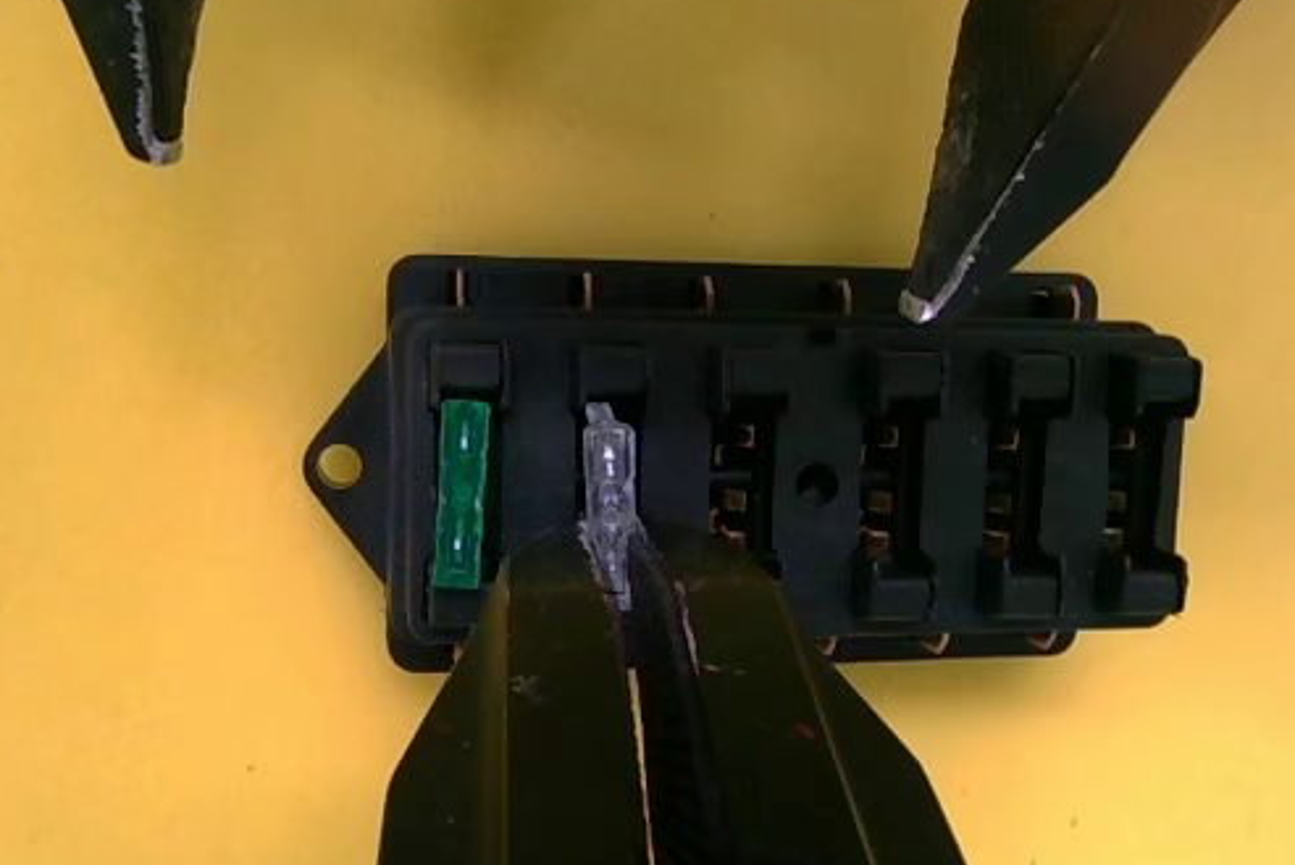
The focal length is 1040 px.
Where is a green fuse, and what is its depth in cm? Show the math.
Position in the image: (463, 490)
Endpoints: (454, 591), (466, 399)
Size in the image = √((466 - 454)² + (591 - 399)²) = 192 px
Actual size ≈ 1.9 cm
Depth = focal length · actual size / size in the image = 1040 · 1.9 / 192 = 10.3 cm
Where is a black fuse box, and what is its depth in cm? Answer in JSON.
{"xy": [915, 400], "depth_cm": 11.2}
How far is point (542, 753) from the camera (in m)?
0.063
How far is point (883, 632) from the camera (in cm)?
11.5
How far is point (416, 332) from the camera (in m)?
0.108
